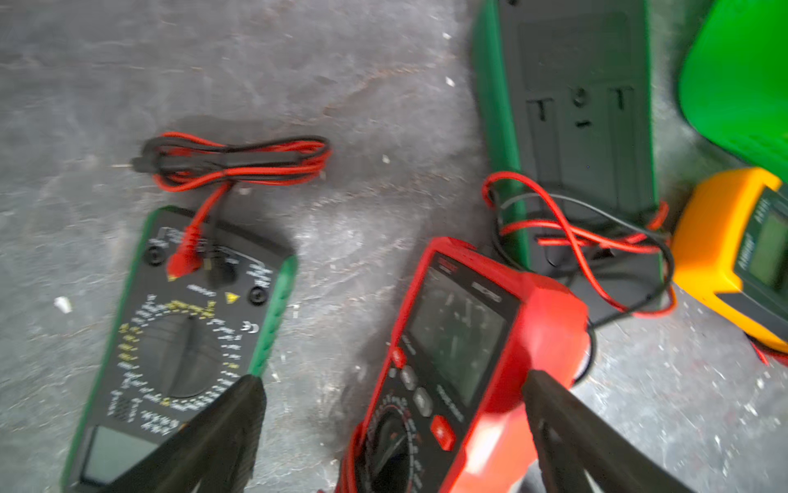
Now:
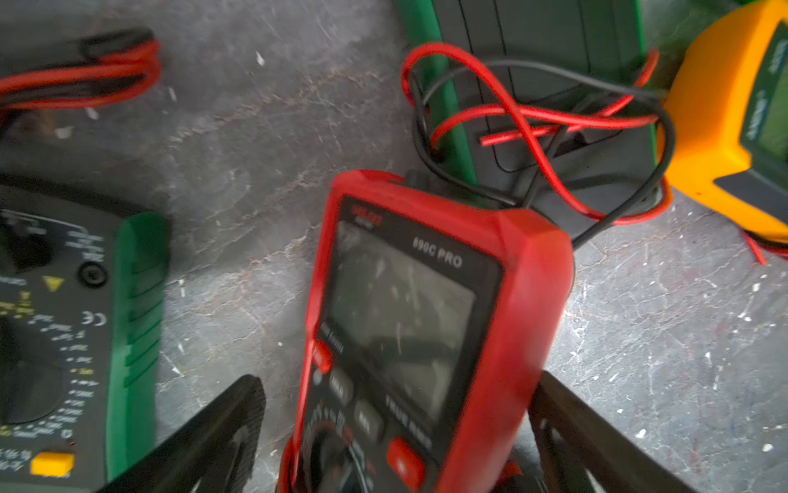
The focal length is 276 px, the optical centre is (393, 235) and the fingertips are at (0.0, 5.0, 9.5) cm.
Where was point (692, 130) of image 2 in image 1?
[696, 254]
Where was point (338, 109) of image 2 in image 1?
[433, 197]
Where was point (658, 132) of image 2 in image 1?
[664, 260]
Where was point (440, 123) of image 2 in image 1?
[510, 222]
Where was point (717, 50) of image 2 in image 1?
[718, 197]
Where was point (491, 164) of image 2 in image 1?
[542, 257]
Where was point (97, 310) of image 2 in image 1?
[253, 321]
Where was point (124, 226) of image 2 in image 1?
[285, 265]
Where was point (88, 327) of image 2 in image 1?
[244, 333]
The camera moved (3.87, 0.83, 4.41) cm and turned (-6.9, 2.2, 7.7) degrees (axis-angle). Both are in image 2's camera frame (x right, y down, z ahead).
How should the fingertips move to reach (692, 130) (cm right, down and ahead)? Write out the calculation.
In image 1: (696, 254)
Lens distortion: small, but non-square pixels can throw off triangulation
Estimated depth ~ 11.0 cm
Right of the camera ~ 12.0 cm
Down from the camera ~ -3.9 cm
Offset = (right, down, depth) - fingertips = (12.0, -3.9, 11.0) - (0.0, 5.0, 9.5) = (12.0, -8.9, 1.5) cm
Between the fingers? no
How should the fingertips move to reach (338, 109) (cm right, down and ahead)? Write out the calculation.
In image 1: (433, 197)
Lens distortion: small
With the camera's turn undone = (433, 197) rotated by (6.9, -2.2, -7.7) degrees = (415, 158)
Parallax in x = 415 - 338 = 77 px
Pixels from centre = 415 - 393 = 22 px
Depth = (focal length * move right - pixels from centre * move ahead) / parallax = (276 * 3.87 - 22 * 4.41) / 77 = (1068.12 - 97.02) / 77 = 971.1 / 77 = 12.6 cm
Right of the camera ~ -2.5 cm
Down from the camera ~ -5.4 cm
Offset = (right, down, depth) - fingertips = (-2.5, -5.4, 12.6) - (0.0, 5.0, 9.5) = (-2.5, -10.4, 3.1) cm
Between the fingers? no
